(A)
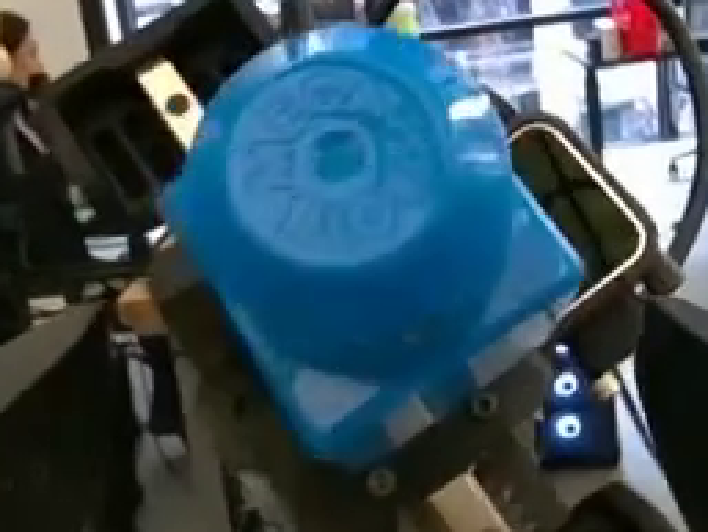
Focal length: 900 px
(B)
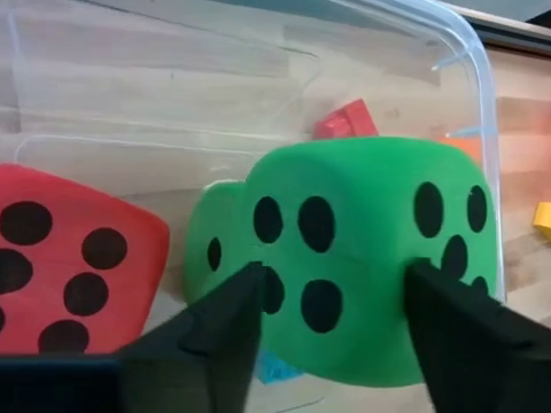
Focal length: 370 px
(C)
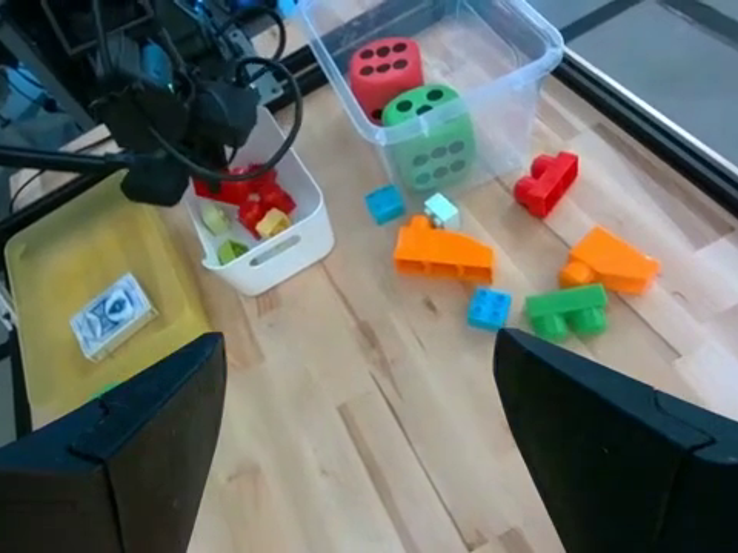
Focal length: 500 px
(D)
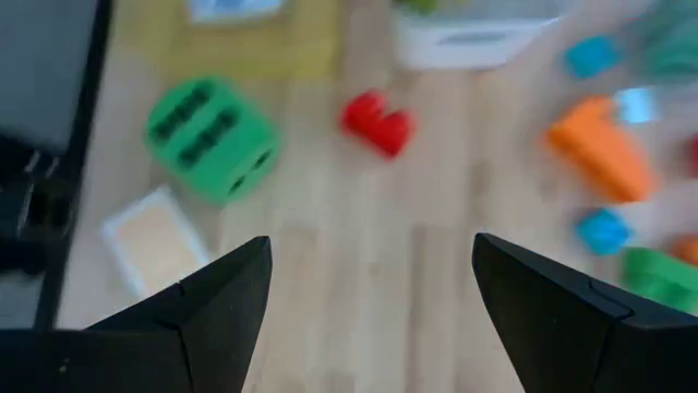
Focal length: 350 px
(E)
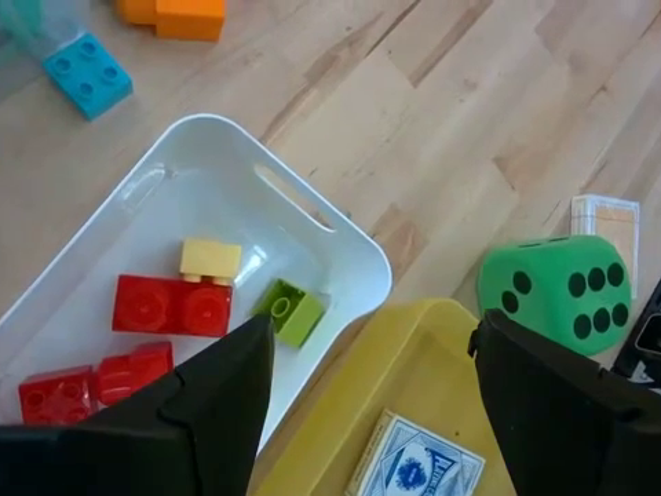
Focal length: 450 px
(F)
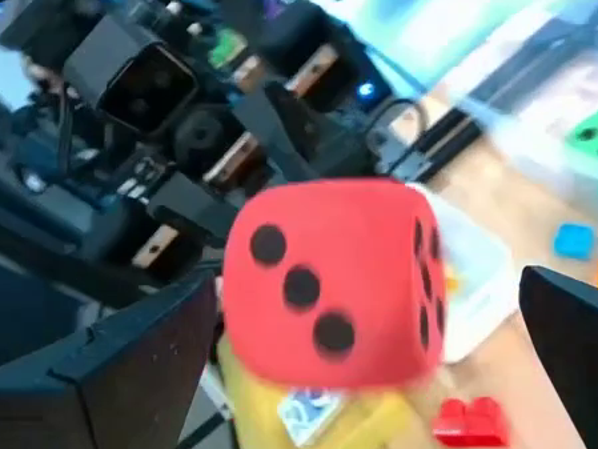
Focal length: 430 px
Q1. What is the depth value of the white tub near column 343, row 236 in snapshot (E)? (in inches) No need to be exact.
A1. 10

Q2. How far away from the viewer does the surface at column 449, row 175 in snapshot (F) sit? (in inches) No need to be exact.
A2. 25

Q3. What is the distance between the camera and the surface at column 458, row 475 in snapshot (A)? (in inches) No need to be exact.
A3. 7

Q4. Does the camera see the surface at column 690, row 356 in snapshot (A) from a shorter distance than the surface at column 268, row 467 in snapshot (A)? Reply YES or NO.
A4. YES

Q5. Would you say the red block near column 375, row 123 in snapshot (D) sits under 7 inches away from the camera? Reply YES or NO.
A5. NO

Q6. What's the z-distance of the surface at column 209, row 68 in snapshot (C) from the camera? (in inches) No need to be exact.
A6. 21

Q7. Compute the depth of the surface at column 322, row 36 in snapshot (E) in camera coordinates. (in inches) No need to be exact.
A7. 13

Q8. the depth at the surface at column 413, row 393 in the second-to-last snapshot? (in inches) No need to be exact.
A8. 13

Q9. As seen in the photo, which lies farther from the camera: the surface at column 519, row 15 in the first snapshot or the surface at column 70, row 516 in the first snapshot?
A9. surface at column 519, row 15 in the first snapshot

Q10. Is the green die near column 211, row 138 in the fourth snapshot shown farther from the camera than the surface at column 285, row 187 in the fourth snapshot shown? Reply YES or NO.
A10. NO

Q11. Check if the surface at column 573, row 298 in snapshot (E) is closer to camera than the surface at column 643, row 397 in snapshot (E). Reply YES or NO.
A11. NO

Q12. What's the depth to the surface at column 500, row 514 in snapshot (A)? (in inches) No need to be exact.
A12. 7

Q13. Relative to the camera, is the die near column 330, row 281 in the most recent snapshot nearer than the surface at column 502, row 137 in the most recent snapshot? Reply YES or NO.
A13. YES

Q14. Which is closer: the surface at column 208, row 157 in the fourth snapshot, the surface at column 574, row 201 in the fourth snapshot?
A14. surface at column 208, row 157 in the fourth snapshot

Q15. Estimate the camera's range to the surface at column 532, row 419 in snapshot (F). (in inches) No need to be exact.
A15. 15

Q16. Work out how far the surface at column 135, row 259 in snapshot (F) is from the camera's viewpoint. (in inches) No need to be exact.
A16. 10

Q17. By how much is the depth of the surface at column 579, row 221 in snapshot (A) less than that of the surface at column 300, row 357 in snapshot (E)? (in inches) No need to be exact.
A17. 2

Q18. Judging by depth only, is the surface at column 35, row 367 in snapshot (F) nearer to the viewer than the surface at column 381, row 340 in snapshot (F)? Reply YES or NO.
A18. YES

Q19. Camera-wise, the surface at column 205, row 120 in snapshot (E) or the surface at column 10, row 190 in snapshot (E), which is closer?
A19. surface at column 205, row 120 in snapshot (E)

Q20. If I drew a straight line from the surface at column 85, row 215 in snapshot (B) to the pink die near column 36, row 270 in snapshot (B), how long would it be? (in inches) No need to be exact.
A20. 1

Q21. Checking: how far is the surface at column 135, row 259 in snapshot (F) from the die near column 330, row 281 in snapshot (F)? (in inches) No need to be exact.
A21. 6

